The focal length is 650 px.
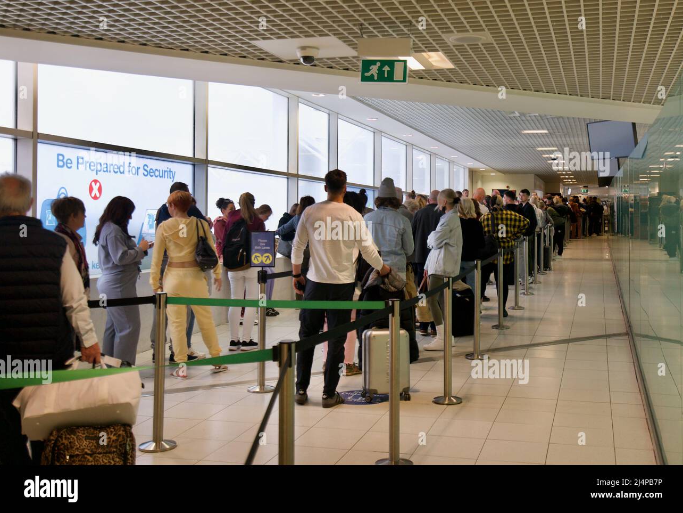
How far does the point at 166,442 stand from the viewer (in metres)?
4.01

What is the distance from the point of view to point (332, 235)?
4.75 m

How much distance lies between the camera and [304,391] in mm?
4973

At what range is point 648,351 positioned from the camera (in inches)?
176

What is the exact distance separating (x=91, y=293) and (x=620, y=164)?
1283 cm

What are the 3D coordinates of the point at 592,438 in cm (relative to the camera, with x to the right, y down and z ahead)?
(157, 113, 407)

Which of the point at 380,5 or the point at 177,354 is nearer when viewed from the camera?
the point at 380,5

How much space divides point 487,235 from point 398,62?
10.8 feet

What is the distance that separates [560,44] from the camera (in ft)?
18.6

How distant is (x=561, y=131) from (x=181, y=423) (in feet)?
43.0

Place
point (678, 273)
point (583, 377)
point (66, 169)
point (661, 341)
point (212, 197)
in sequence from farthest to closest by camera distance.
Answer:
1. point (212, 197)
2. point (66, 169)
3. point (583, 377)
4. point (661, 341)
5. point (678, 273)

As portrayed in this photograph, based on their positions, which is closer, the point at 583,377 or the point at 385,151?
the point at 583,377

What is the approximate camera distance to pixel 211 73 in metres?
6.96

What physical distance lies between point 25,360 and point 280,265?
7778 millimetres

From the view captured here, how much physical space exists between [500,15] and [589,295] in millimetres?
7207

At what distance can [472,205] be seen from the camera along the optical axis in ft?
24.0

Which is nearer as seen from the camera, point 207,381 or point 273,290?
point 207,381

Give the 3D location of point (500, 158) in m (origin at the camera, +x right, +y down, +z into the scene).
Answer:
(5.57, -3.42, 22.77)

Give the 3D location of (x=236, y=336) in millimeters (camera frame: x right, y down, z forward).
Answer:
(-1149, 883, 7163)

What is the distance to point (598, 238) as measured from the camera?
98.2ft

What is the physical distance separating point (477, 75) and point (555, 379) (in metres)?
3.33

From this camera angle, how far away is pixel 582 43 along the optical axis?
5612 mm

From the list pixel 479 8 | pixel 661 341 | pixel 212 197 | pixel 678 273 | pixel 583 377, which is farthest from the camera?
pixel 212 197
